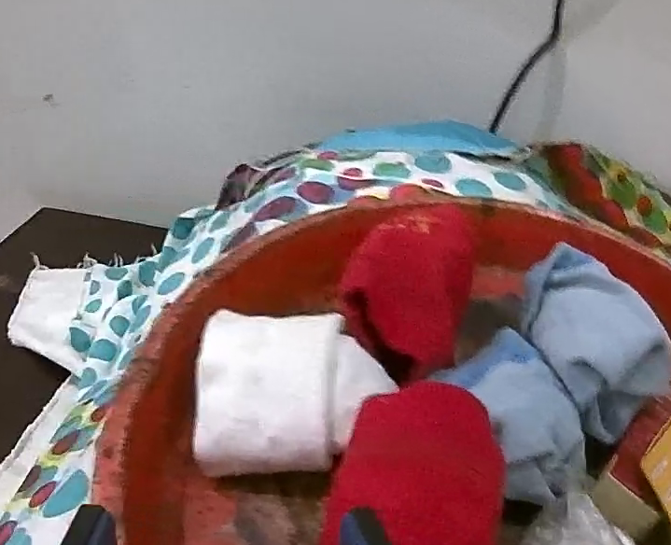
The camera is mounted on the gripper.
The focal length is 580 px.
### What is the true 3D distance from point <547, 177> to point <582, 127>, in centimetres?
6.9 cm

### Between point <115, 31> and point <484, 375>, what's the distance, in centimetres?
The distance is about 46.4 cm.

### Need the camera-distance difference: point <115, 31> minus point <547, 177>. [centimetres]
8.5 cm.

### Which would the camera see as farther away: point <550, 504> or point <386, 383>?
Farther: point <386, 383>

